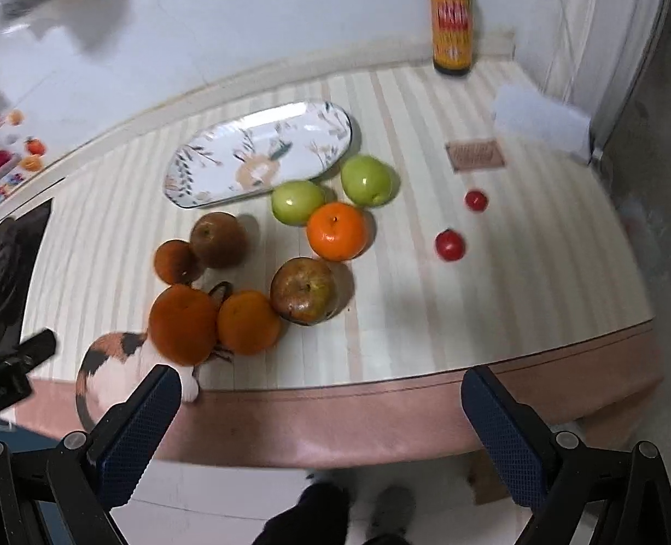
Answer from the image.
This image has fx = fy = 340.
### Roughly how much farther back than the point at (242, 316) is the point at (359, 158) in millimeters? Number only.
52

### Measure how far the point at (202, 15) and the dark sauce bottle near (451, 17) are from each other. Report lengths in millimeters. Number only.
365

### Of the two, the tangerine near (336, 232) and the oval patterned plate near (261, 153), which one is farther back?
oval patterned plate

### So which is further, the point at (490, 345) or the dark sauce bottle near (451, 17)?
dark sauce bottle near (451, 17)

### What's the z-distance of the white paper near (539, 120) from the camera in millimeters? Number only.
374

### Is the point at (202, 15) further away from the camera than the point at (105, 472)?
Yes

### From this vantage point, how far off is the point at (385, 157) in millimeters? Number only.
411

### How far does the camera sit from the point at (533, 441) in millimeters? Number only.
70

